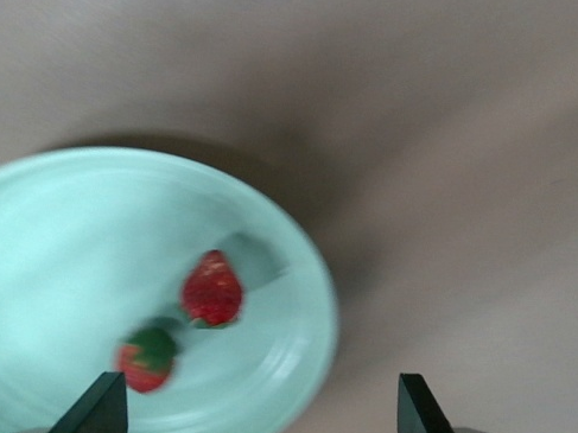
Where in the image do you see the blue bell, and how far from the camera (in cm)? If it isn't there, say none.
none

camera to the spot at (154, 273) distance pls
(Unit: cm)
23.0 centimetres

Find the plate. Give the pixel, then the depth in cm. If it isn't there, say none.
(18, 240), 21.2 centimetres

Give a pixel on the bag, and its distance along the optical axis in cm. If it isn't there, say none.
none

